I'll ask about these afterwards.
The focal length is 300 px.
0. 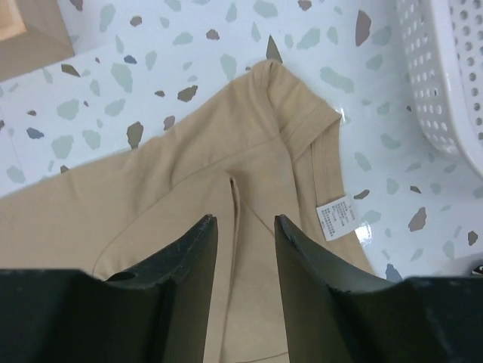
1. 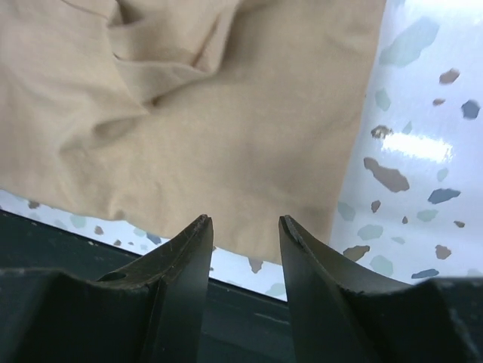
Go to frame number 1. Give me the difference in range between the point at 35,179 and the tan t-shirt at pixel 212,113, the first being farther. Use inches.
2.3 inches

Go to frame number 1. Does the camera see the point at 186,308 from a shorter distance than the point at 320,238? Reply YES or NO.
YES

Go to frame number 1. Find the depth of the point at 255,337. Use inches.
10.3 inches

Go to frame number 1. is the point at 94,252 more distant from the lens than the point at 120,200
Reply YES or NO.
YES

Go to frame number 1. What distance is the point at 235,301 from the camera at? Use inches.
9.9 inches

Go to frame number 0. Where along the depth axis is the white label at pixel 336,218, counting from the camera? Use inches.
10.1 inches

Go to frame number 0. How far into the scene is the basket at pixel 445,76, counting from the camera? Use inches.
6.2 inches

